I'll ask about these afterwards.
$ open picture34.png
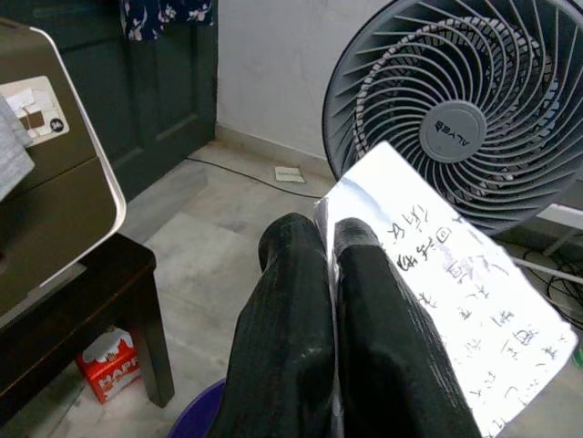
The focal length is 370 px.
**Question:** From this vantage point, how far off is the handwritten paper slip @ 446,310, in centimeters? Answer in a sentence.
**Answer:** The depth at the handwritten paper slip @ 446,310 is 10.4 cm.

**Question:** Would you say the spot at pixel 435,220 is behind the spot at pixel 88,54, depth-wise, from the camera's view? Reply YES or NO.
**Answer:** NO

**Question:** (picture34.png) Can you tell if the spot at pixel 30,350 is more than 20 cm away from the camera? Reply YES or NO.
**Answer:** YES

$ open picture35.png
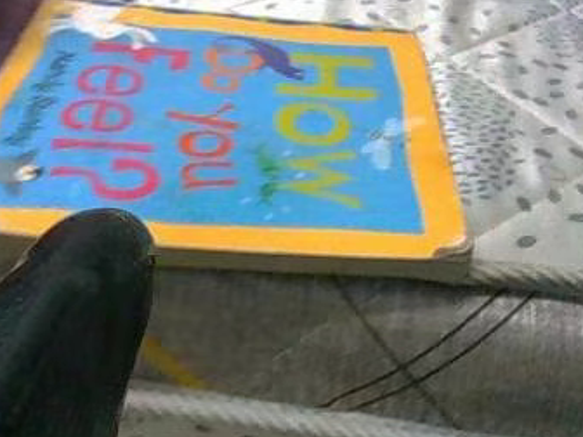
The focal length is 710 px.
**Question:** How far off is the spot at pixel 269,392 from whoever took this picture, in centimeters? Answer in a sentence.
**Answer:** In camera coordinates, the spot at pixel 269,392 has a depth of 27.1 cm.

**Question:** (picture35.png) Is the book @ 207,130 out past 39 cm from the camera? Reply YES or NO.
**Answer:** NO

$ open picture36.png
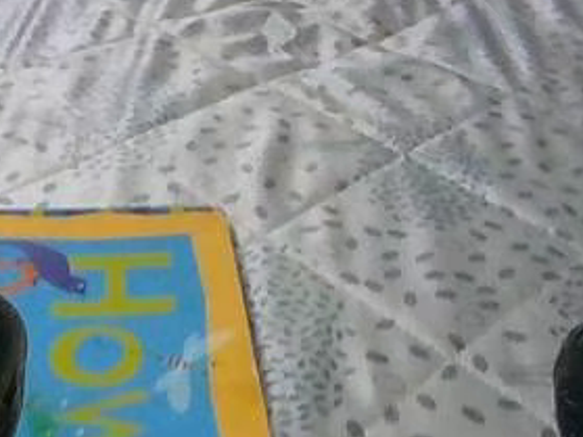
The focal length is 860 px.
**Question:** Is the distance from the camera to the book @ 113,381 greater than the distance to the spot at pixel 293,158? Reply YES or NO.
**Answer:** NO

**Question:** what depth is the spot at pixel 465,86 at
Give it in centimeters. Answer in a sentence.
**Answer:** The estimated depth of the spot at pixel 465,86 from the camera is 49.5 cm.

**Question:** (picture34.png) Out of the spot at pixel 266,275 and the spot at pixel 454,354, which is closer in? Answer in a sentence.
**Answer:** Of the two, the spot at pixel 266,275 and the spot at pixel 454,354, the one nearest the camera is the spot at pixel 266,275.

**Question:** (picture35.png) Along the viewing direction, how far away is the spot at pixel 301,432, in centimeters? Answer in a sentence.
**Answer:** The spot at pixel 301,432 appears at a camera distance of 27.1 cm.

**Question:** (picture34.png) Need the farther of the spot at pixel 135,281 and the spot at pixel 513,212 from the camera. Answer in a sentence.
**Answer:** Checking the spot at pixel 135,281 against the spot at pixel 513,212, the farther from the camera turns out to be the spot at pixel 135,281.

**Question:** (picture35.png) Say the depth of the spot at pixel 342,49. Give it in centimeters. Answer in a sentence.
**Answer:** The distance between the lens and the spot at pixel 342,49 is 34.8 cm.

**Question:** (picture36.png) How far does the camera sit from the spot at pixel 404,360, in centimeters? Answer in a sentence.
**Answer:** Along the camera's viewing axis, the spot at pixel 404,360 is 31.7 cm out.

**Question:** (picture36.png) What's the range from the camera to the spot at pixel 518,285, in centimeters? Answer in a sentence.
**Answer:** The camera is separated from the spot at pixel 518,285 by 35.7 cm.

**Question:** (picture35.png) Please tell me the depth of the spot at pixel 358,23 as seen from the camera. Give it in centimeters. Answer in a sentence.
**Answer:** The distance between the lens and the spot at pixel 358,23 is 38.3 cm.

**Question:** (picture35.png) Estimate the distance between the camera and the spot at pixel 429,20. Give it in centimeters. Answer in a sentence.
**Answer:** In camera coordinates, the spot at pixel 429,20 has a depth of 38.8 cm.

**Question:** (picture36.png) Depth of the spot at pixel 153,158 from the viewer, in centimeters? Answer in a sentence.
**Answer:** The z-distance from the camera to the spot at pixel 153,158 is 41.4 cm.

